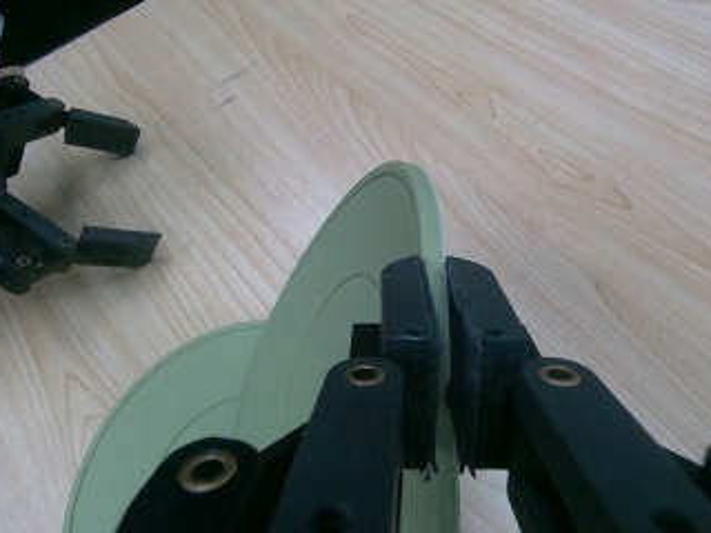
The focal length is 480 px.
Depth reading at the spot at (23, 398)? Answer in a sentence.
Answer: The spot at (23, 398) lies at roughly 10.5 inches from the camera.
the spot at (81, 185) vs the spot at (609, 167), which is further away
Answer in a sentence.
Answer: Between the spot at (81, 185) and the spot at (609, 167), the one lying at greater depth is the spot at (81, 185).
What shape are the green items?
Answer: They are round and fairly flat.
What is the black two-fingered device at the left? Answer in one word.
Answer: Gripper
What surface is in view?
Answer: It is a light surface with a wood-grain pattern.
